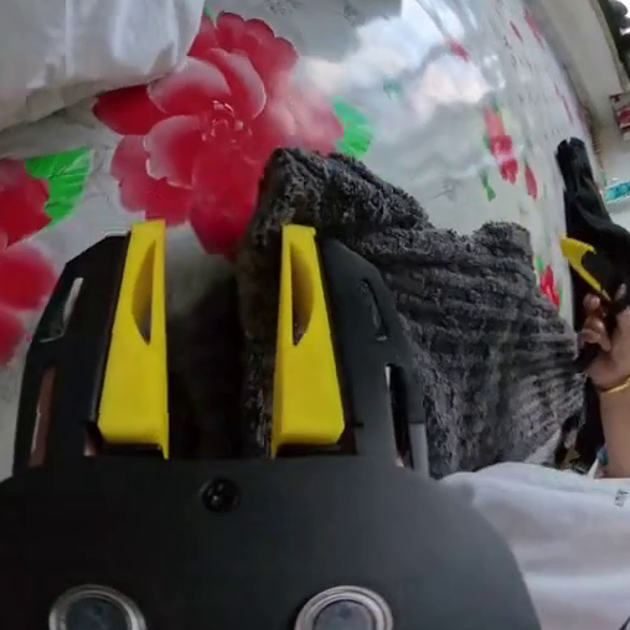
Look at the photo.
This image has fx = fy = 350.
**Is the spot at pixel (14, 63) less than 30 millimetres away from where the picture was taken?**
no

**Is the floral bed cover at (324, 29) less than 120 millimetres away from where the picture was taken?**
no

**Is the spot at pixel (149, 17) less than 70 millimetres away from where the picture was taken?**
no

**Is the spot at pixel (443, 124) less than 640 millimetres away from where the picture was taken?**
yes

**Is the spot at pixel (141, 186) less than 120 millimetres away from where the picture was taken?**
no

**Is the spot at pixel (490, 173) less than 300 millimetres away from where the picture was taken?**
no

